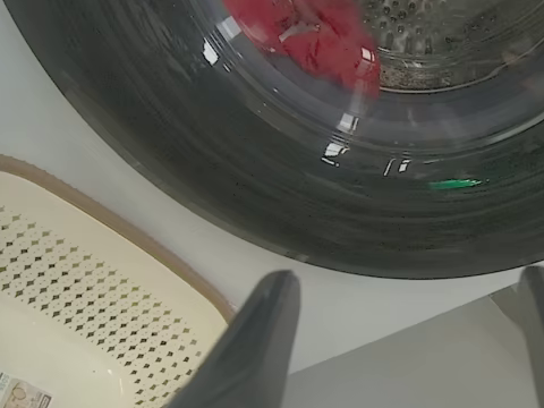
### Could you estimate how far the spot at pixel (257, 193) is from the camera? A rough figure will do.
42 cm from the camera.

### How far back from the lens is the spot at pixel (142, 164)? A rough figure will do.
It's 43 cm away.

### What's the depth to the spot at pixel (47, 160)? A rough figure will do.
The camera is 50 cm from the spot at pixel (47, 160).

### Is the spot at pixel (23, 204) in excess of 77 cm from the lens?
no

